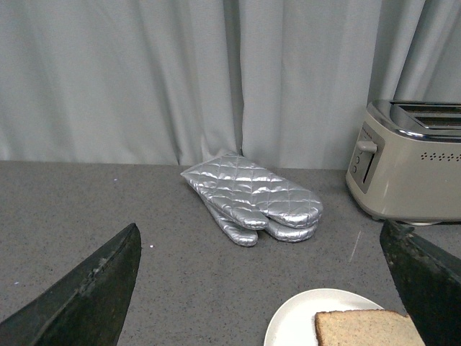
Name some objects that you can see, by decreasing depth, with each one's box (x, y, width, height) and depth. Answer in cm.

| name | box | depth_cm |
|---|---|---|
| white curtain | [0, 0, 461, 169] | 56.6 |
| silver oven mitt | [182, 153, 141, 88] | 55.0 |
| beige toaster | [346, 100, 115, 124] | 46.2 |
| white plate | [264, 288, 118, 58] | 36.2 |

